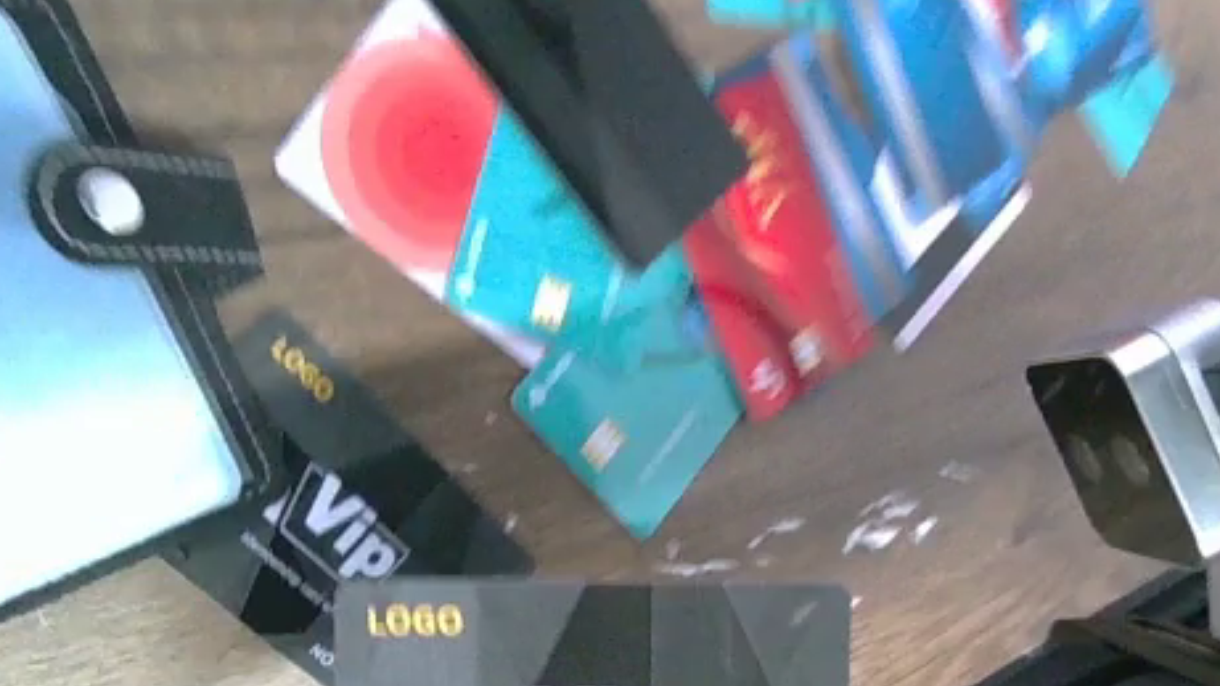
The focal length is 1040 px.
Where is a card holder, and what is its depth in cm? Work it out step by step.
Position in the image: (75, 427)
Edge pixels: (75, 19), (75, 586)
Apparent span = 586 - 19 = 567 px
True span ≈ 10.4 cm
Depth = focal length * true span / apparent span = 1040 * 10.4 / 567 = 19.1 cm
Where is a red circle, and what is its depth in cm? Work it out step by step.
Position in the image: (411, 109)
Edge pixels: (370, 245), (432, 32)
Apparent span = sqrt((432 - 370)^2 + (245 - 32)^2) = 222 px
True span ≈ 5.1 cm
Depth = focal length * true span / apparent span = 1040 * 5.1 / 222 = 23.9 cm
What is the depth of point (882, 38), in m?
0.31
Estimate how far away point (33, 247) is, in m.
0.18
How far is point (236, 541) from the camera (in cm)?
21.1
